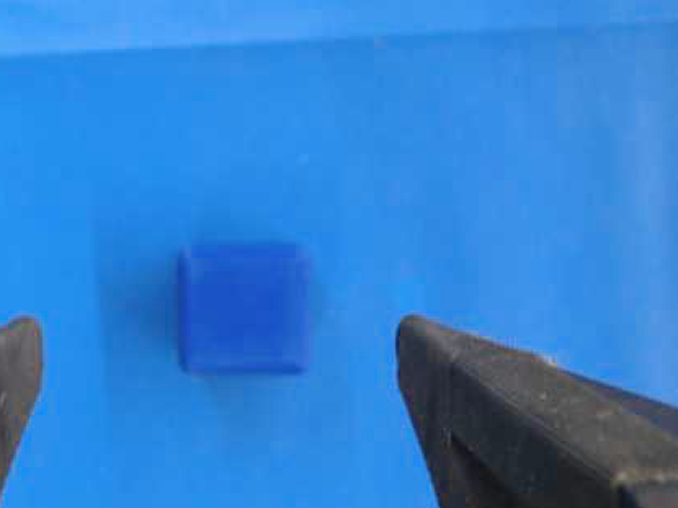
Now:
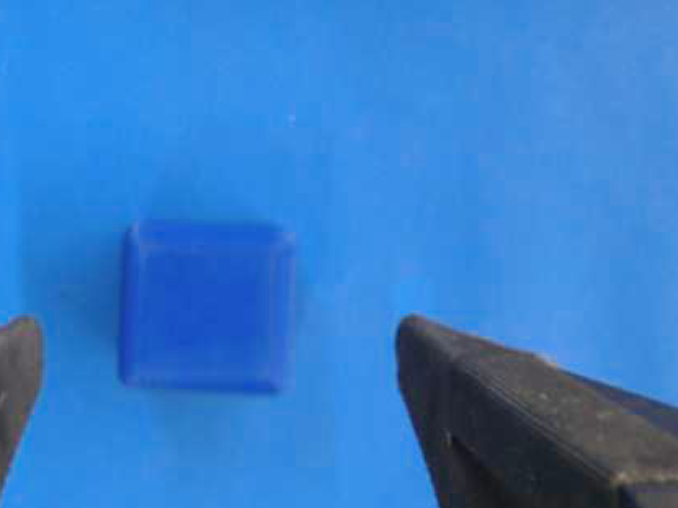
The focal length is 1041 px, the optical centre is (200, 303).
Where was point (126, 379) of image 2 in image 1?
[180, 367]
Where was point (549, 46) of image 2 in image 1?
[509, 96]
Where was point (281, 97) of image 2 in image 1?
[297, 144]
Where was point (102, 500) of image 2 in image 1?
[164, 467]
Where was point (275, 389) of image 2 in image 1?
[298, 373]
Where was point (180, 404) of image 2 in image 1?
[224, 388]
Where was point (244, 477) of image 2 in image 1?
[276, 446]
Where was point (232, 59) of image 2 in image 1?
[257, 116]
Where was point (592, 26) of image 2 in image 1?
[542, 80]
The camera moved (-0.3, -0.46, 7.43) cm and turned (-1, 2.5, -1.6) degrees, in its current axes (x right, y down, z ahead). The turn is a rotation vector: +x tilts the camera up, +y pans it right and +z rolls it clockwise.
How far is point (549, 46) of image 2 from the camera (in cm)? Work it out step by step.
Same point in image 1: (509, 96)
Lens distortion: small
With the camera's turn undone = (509, 96) rotated by (1, -2.5, 1.6) degrees = (467, 88)
Shift in x = 467 - 549 = -82 px
Pixels from centre = 467 - 200 = 267 px
Depth = (focal length × move right - pixels from centre × move ahead) / shift = (1041 × (-0.3) - 267 × 7.43) / (-82) = (-312.3 - 1983.81) / (-82) = -2296.11 / (-82) = 28.0 cm
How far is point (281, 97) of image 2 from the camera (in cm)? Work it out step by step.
Same point in image 1: (297, 144)
Lens distortion: small
With the camera's turn undone = (297, 144) rotated by (1, -2.5, 1.6) degrees = (256, 128)
Shift in y = 128 - 97 = 31 px
Pixels from centre = 128 - 303 = -175 px
Depth = (focal length × move down - pixels from centre × move ahead) / shift = (1041 × (-0.46) - (-175) × 7.43) / 31 = (-478.86 - (-1300.25)) / 31 = 821.39 / 31 = 26.5 cm
